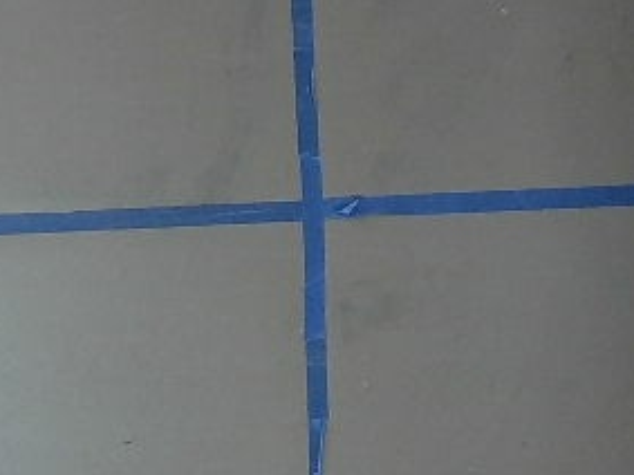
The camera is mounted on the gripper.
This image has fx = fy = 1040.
**Question:** Looking at this photo, what's the depth of point (373,5)?
**Answer:** around 49.4cm

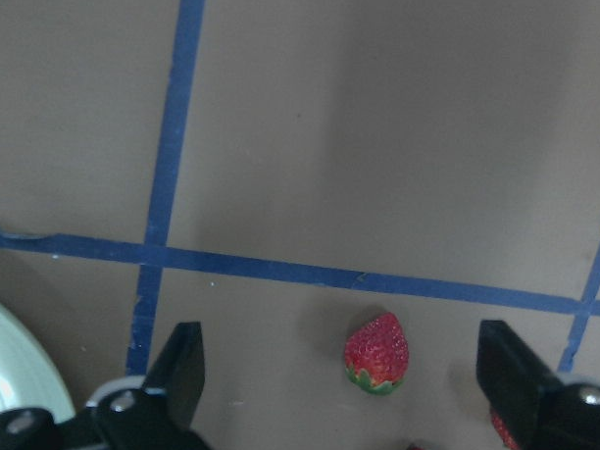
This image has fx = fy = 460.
**Question:** Looking at this photo, what's the depth of point (425,154)?
**Answer:** around 22.2cm

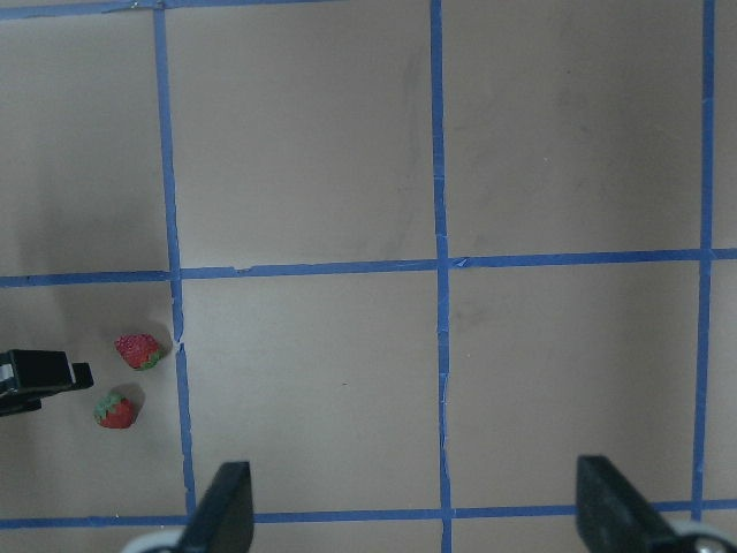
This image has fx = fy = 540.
**Question:** Looking at this photo, what's the depth of point (615,126)?
**Answer:** around 46.7cm

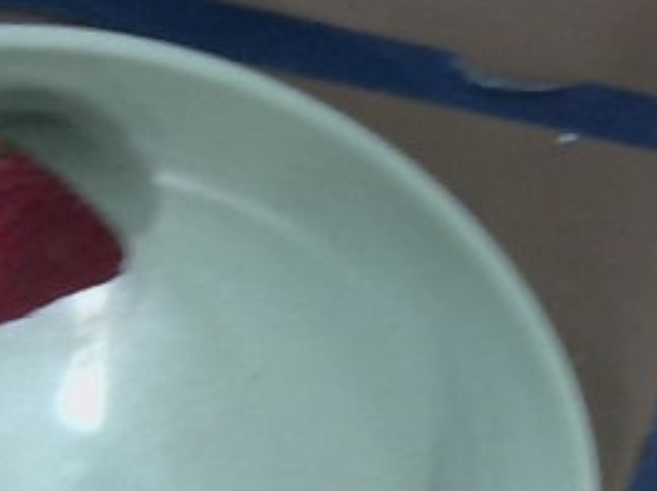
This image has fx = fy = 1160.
**Question:** Looking at this photo, what's the depth of point (25,442)?
**Answer:** around 23.4cm

